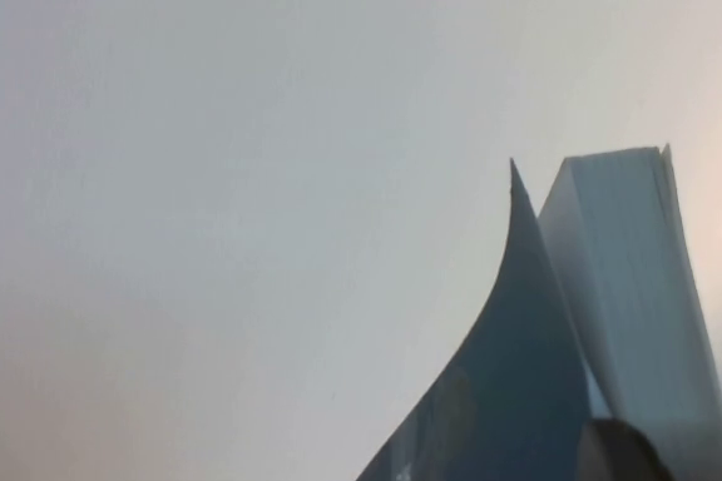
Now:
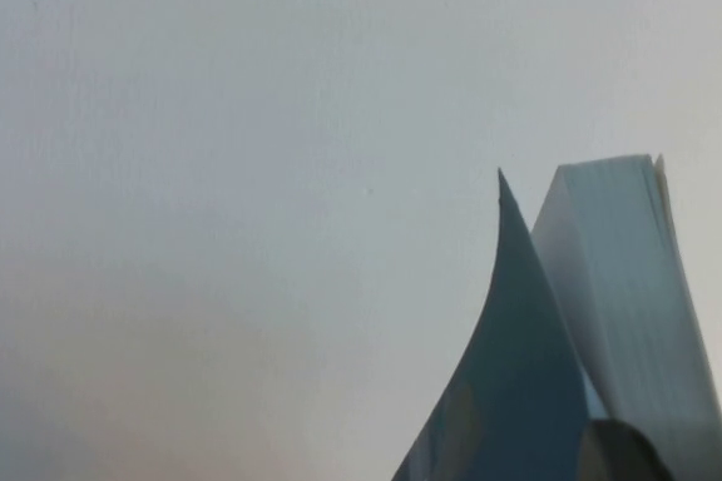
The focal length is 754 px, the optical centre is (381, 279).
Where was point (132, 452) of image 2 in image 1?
out of view
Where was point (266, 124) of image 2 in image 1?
out of view
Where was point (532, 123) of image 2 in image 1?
out of view
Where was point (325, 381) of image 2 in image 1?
out of view
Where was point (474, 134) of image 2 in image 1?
out of view
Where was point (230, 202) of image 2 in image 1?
out of view
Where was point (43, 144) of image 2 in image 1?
out of view
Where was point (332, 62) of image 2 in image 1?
out of view
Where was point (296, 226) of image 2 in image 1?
out of view
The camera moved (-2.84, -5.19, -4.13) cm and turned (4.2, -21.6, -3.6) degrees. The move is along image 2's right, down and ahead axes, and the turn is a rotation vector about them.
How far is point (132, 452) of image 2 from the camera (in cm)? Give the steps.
In image 1: out of view, so can't triangulate
Estimated depth ≈ 42.1 cm
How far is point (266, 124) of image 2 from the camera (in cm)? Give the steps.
In image 1: out of view, so can't triangulate
Estimated depth ≈ 37.9 cm
